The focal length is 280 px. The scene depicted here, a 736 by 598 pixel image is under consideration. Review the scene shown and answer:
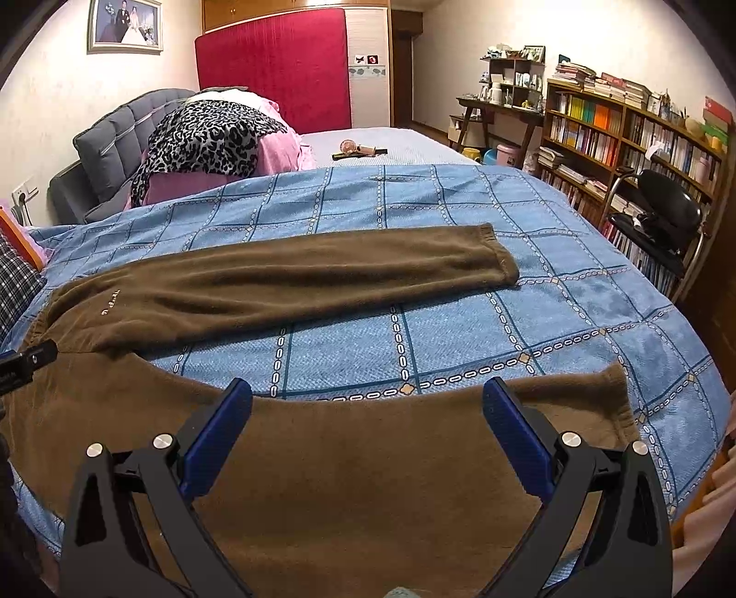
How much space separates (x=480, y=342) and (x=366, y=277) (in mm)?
164

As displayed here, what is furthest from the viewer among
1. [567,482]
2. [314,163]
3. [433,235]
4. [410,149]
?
[410,149]

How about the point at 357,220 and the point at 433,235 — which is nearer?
the point at 433,235

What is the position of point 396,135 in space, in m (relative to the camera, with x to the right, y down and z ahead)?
(0.253, -1.345, 1.995)

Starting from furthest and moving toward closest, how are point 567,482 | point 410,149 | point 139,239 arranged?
point 410,149, point 139,239, point 567,482

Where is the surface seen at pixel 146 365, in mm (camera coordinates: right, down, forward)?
(-262, 78, 257)

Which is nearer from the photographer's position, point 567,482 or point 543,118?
point 567,482

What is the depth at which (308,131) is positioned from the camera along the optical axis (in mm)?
2842

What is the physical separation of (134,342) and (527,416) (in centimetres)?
40.4

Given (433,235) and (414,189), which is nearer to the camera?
(433,235)

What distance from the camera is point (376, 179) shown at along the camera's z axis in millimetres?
599

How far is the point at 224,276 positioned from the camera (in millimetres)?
372

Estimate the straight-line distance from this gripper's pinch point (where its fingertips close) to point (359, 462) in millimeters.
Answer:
92

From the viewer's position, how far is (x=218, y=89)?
1463 mm

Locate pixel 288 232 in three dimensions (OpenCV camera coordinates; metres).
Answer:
(-0.141, -0.127, 0.498)

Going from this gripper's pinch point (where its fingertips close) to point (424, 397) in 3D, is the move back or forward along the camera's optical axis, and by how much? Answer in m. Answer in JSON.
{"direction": "forward", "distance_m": 0.081}

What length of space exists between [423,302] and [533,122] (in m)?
2.520

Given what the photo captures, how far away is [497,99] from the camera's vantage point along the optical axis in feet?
6.885

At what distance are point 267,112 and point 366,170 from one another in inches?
52.70

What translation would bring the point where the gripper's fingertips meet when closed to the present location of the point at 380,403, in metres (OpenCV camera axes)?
(0.011, 0.044, 0.082)

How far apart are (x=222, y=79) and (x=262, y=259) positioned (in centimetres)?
346.9

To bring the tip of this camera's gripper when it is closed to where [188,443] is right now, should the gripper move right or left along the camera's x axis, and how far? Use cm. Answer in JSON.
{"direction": "left", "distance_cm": 5.5}

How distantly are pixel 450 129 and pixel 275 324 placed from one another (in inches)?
151.86

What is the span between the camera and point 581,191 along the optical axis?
5.277 feet

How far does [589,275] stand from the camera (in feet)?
1.162

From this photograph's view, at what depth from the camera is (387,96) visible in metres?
3.068

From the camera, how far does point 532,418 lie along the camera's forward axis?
7.6cm
